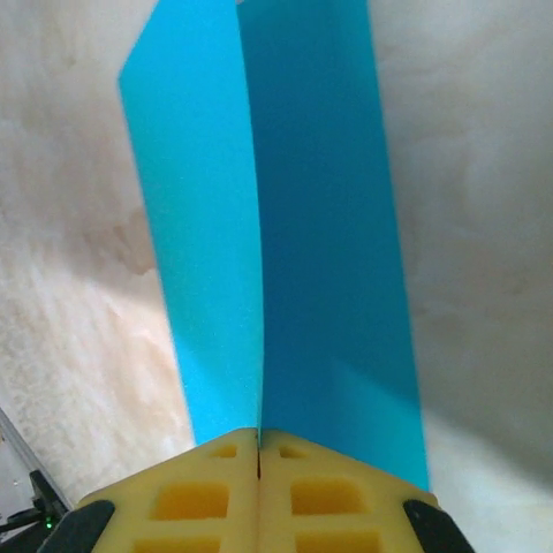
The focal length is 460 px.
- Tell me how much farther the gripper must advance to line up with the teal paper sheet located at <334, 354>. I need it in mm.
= 16
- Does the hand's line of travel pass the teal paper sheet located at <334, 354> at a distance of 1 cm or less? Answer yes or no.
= No.
